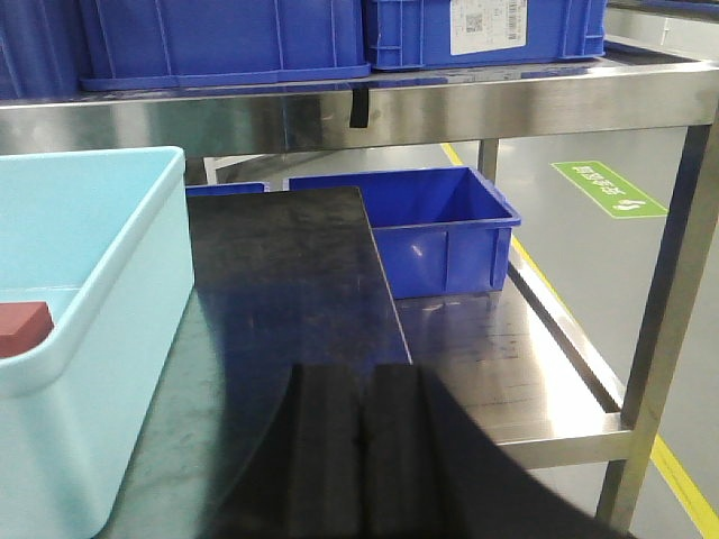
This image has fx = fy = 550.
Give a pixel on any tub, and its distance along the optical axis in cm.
125,282, 26.8 cm
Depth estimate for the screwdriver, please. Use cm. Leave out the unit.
Can't see any screwdriver.
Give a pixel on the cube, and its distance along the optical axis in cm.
21,329, 30.7 cm
